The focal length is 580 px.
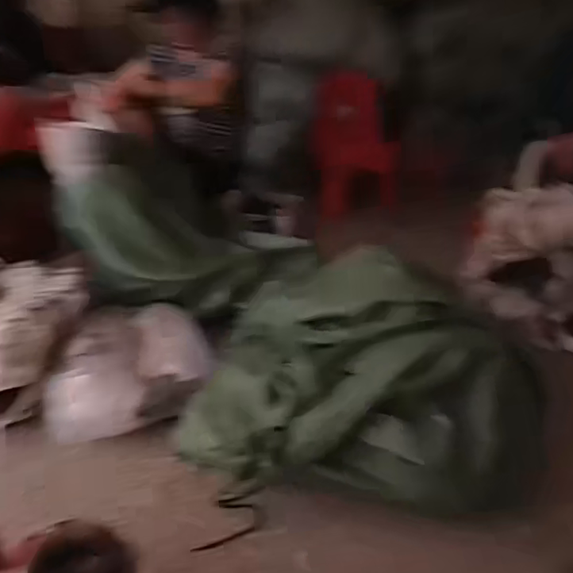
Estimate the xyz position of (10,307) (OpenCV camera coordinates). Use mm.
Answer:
(-581, 44, 1223)

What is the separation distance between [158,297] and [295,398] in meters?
0.724

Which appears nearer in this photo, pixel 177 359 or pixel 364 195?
pixel 177 359

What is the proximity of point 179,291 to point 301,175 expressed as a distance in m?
1.387

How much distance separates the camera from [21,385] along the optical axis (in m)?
1.204

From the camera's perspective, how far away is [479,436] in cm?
108.1

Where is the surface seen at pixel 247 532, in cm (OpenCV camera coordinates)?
(-7.2, 44.9, 105.7)

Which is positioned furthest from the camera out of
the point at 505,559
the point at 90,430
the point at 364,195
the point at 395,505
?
the point at 364,195

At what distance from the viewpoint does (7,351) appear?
3.868 ft

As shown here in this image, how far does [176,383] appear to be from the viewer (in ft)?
4.135

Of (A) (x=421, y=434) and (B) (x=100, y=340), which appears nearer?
(A) (x=421, y=434)

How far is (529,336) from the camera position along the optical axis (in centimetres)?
174.8

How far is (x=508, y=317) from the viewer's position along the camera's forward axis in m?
1.775

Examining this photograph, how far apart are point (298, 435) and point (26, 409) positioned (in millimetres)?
595

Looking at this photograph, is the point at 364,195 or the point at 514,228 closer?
the point at 514,228

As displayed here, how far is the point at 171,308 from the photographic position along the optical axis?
146.5 cm

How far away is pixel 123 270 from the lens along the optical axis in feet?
5.304

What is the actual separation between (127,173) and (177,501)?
3.007 feet

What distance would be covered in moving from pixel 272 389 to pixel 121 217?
77.9 centimetres

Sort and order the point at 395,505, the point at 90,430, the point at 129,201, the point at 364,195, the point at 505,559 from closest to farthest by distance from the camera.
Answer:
the point at 505,559 → the point at 395,505 → the point at 90,430 → the point at 129,201 → the point at 364,195

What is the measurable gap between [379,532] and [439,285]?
1.753 feet

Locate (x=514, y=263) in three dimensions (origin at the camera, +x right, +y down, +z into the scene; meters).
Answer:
(0.673, -0.067, 1.714)

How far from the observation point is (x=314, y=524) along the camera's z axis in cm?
107.4
